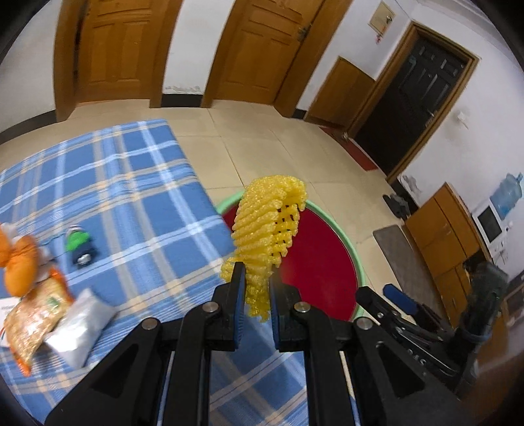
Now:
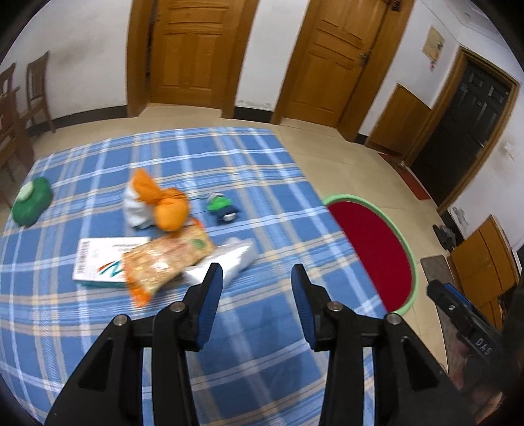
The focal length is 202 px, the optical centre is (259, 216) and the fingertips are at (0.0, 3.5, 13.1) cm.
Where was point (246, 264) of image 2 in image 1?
[104, 323]
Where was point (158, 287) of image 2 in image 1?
[31, 357]
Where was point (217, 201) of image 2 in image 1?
[72, 239]
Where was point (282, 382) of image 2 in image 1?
out of view
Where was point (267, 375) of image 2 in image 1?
out of view
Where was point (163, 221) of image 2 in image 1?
[12, 287]
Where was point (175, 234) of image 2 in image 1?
[31, 295]
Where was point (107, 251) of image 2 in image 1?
out of view
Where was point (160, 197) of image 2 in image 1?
[8, 257]
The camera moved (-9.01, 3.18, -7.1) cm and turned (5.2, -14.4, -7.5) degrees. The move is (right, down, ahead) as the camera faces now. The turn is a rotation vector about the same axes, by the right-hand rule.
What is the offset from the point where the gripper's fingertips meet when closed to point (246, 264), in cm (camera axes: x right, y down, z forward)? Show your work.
In image 1: (104, 323)
Lens distortion: too large to triangulate
Depth ≈ 18.9 cm
Right of the camera = (x − centre x) × depth ÷ focal length = (246 − 259) × 18.9 ÷ 202 = -1.2 cm
Down from the camera = (y − centre y) × depth ÷ focal length = (264 − 216) × 18.9 ÷ 202 = 4.5 cm
From the fingertips = (right, down, depth) − fingertips = (-1.2, 4.5, 18.9) − (0.0, 3.5, 13.1) = (-1.2, 1.0, 5.8) cm
Between the fingers? no
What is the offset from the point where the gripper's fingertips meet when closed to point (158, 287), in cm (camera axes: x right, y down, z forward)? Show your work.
In image 1: (31, 357)
Lens distortion: too large to triangulate
Depth ≈ 14.4 cm
Right of the camera ≈ -8.4 cm
Down from the camera ≈ 5.8 cm
From the fingertips = (right, down, depth) − fingertips = (-8.4, 5.8, 14.4) − (0.0, 3.5, 13.1) = (-8.4, 2.3, 1.3) cm
Between the fingers? no
